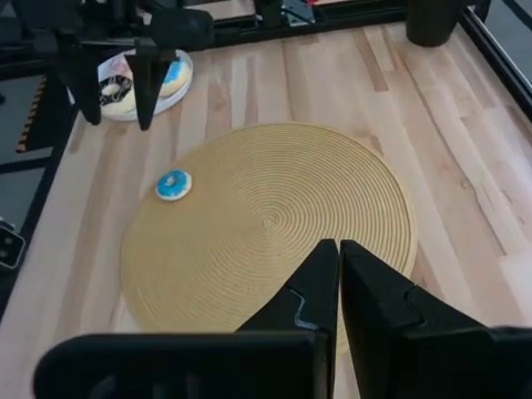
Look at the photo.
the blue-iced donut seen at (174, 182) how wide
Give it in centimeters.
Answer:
About 4.7 cm, judging by the image.
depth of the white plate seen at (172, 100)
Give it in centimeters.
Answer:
Close to 60.9 cm.
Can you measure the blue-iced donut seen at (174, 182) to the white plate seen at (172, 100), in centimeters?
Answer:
Straight line: 18.9 cm.
